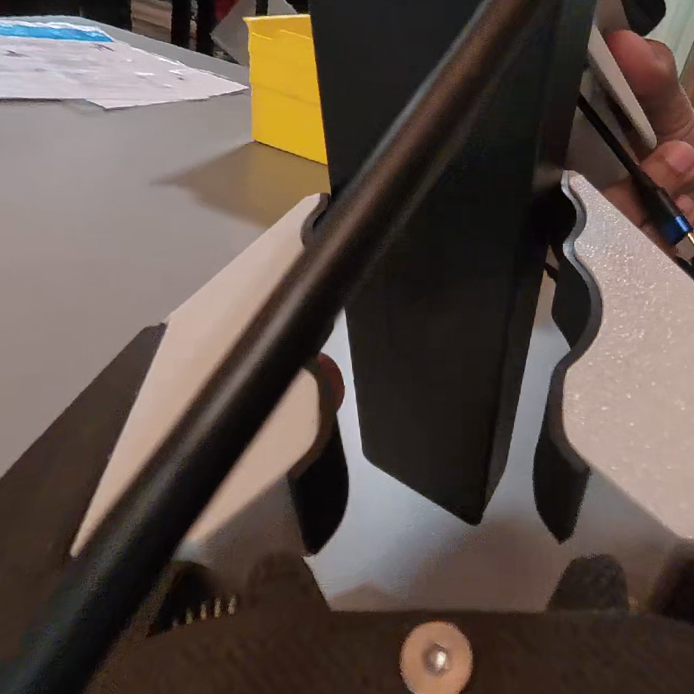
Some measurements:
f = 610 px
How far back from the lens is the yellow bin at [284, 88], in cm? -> 48.4 cm
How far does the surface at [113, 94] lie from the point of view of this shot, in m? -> 0.569 m
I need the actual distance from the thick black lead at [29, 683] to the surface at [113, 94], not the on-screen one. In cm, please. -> 60.1 cm
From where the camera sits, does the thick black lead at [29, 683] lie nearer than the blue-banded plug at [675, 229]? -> Yep
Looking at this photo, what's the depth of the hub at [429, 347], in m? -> 0.147 m
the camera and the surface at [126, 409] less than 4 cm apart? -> Nope
